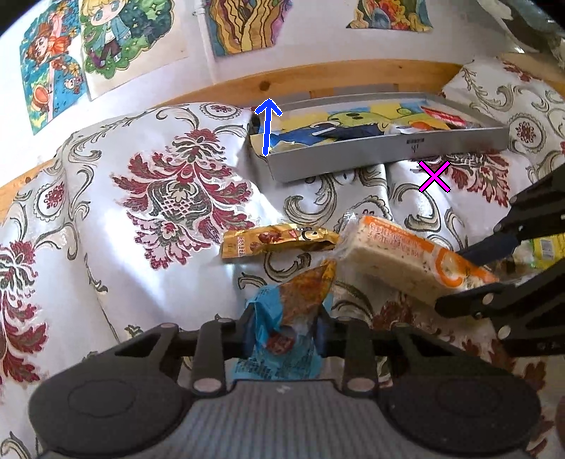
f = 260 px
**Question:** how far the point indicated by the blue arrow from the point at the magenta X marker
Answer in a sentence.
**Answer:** My estimate is 33.8 cm.

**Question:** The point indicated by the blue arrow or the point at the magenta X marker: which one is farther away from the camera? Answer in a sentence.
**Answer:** The point indicated by the blue arrow is more distant.

